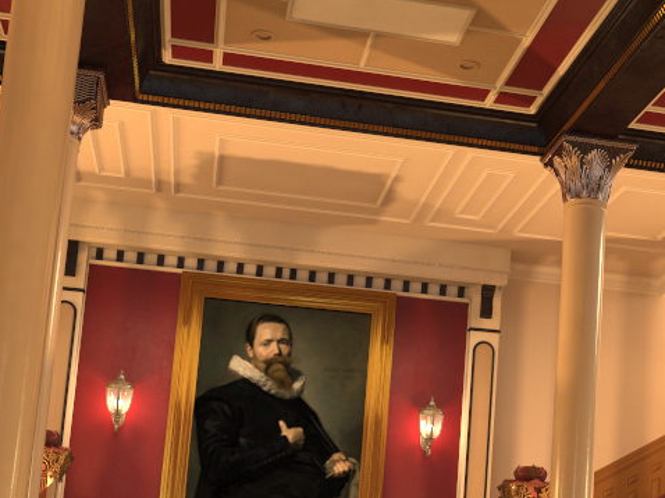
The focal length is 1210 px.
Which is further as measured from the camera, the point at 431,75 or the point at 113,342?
the point at 113,342

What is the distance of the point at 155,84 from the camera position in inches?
405

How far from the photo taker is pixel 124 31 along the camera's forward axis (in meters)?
9.04

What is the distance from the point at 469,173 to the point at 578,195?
2397mm

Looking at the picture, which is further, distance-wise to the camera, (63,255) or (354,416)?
(354,416)

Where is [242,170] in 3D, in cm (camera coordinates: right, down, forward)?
(-90, -78, 1283)

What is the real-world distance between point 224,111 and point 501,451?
6.31 metres

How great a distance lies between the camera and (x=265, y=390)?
46.6ft

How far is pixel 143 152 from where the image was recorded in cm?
1257

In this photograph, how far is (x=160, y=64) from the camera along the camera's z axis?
1020 centimetres

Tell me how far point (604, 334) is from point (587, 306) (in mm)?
5612

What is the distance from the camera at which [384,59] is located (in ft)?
32.0

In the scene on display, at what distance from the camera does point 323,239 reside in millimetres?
14397

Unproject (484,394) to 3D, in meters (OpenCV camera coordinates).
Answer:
(1.86, 1.74, 14.41)

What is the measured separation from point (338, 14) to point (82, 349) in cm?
640

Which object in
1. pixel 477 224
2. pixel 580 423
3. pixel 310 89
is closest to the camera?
pixel 580 423

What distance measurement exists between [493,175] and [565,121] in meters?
2.36

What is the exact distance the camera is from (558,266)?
49.9ft

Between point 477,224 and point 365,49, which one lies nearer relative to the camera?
point 365,49

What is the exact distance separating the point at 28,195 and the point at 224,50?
12.8 ft

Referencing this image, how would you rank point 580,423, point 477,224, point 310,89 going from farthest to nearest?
point 477,224, point 310,89, point 580,423

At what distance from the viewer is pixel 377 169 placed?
490 inches

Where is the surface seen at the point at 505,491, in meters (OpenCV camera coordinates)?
(1.59, 2.17, 10.62)
